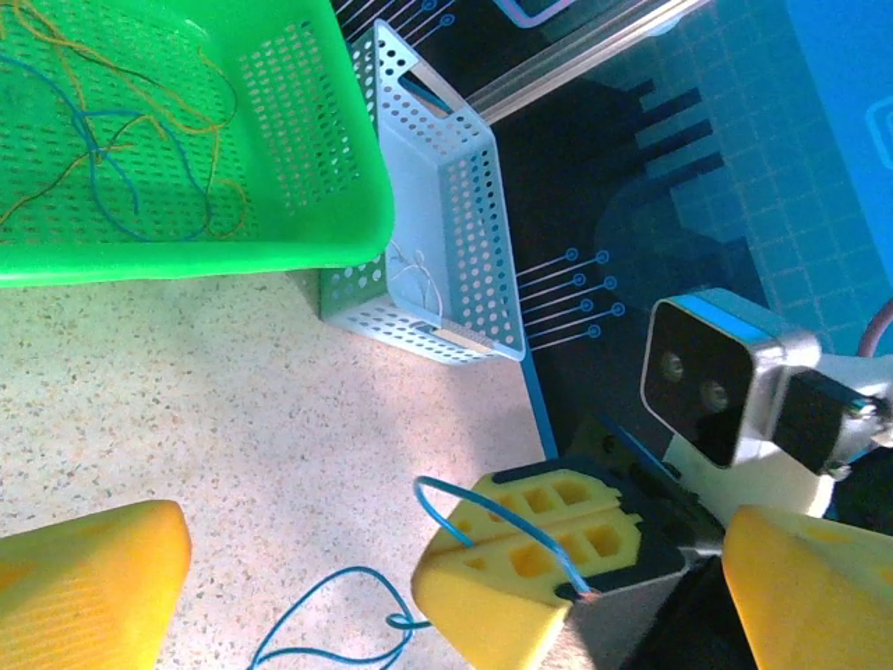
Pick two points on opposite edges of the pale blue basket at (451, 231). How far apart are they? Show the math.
Actual span ≈ 30.0 cm
Opposite edges: (422, 59), (422, 355)
Span in pixels = 355 - 59 = 296 px
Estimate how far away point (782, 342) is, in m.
0.140
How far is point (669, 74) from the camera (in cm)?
67.7
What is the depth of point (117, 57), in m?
0.352
